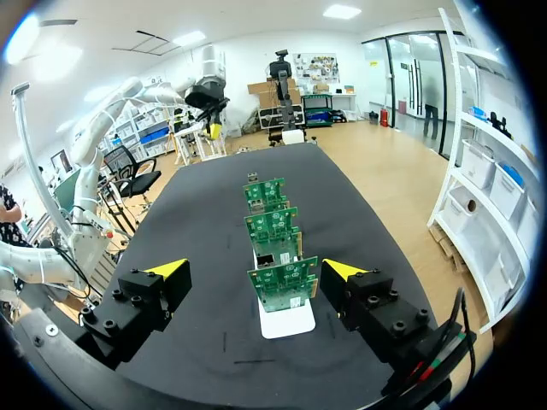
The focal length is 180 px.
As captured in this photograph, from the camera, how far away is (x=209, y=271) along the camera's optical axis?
33.1 centimetres

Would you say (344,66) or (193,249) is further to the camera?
(344,66)

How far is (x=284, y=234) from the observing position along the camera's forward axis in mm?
237

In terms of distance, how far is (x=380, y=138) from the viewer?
2.676m

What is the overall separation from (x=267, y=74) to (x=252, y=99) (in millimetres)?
682

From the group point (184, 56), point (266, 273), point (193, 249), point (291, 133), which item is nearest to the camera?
point (266, 273)

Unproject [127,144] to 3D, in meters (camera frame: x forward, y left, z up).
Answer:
(3.752, 3.683, 1.510)

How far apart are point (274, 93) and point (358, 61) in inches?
96.71

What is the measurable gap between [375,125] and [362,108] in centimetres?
76.3

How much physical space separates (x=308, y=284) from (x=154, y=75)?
5.085 metres

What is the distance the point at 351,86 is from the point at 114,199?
16.236 feet

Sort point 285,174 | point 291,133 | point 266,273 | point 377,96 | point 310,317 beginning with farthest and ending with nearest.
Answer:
point 377,96 → point 291,133 → point 285,174 → point 310,317 → point 266,273

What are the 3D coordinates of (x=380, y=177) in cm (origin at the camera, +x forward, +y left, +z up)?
(174.8, -135.1, 26.2)

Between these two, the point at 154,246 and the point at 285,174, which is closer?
the point at 154,246

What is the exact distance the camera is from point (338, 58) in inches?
118.65

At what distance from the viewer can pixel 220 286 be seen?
0.979 feet

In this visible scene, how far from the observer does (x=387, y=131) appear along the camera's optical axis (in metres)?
2.945

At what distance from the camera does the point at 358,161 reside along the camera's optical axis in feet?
6.966

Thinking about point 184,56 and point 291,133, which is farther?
point 184,56

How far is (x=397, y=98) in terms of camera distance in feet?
9.038

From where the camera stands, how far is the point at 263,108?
3.383m

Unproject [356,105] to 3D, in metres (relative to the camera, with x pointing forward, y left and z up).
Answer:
(3.669, -2.372, 2.393)

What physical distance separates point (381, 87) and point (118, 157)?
5208 millimetres
